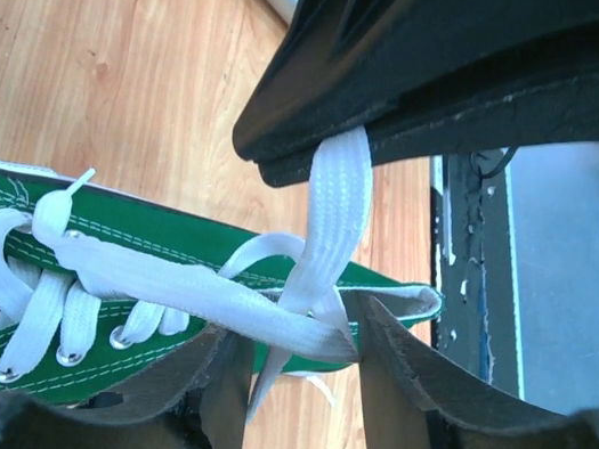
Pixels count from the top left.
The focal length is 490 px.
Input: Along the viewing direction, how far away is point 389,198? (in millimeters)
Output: 365 mm
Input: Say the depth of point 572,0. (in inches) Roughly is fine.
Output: 2 in
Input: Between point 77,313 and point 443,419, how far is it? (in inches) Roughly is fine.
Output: 5 in
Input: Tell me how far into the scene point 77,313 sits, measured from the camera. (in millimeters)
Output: 158 mm
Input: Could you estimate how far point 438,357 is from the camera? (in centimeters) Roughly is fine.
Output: 10 cm
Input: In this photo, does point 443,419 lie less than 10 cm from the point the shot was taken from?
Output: yes
